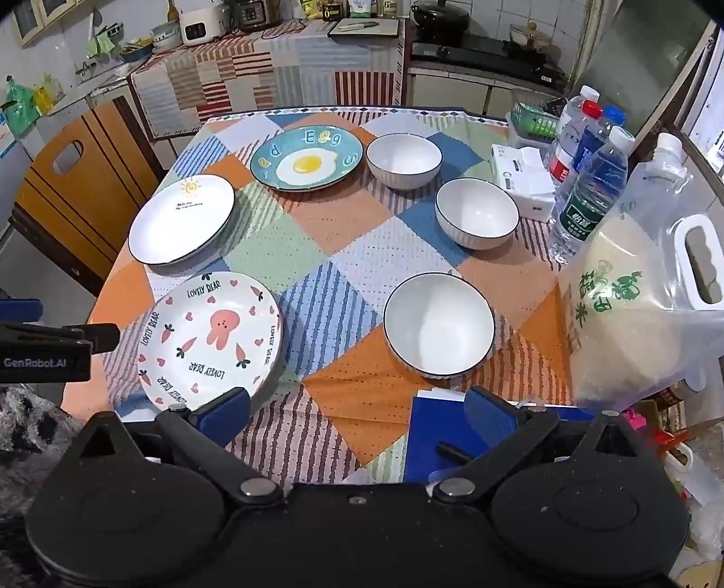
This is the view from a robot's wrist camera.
distance camera the point at [111, 392]
[A] 0.705 meters
[B] 2.610 meters
[C] 0.366 meters
[D] 1.356 meters
C
which one closer to camera, the point at [217, 197] or the point at [289, 123]?
[A] the point at [289, 123]
[B] the point at [217, 197]
B
In terms of distance to the camera, which is greater: the point at [122, 397] or the point at [302, 64]?
[A] the point at [122, 397]
[B] the point at [302, 64]
B
Who's closer to the camera, the point at [587, 336] or the point at [285, 103]?
[A] the point at [587, 336]
[B] the point at [285, 103]
A
